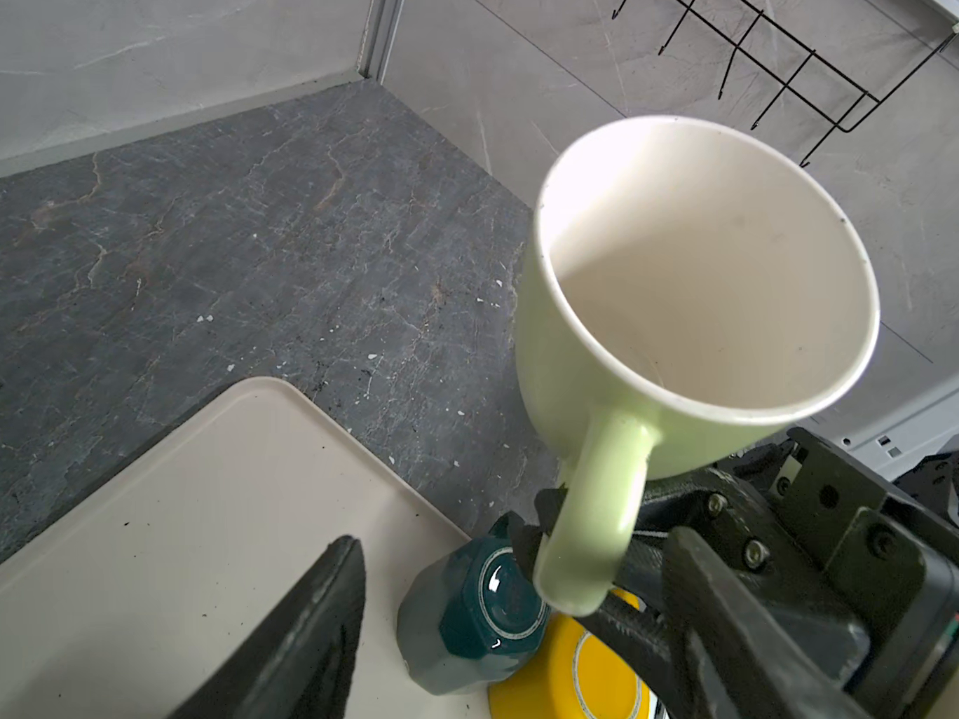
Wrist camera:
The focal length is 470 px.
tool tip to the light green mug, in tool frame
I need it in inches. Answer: Shift 2 inches to the right, 2 inches up and 3 inches forward.
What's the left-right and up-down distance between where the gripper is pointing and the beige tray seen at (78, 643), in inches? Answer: The offset is 10 inches to the left and 8 inches down.
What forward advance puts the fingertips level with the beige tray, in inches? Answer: Estimated 4 inches.
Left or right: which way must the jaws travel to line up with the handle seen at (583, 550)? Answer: Pretty sure it's right.
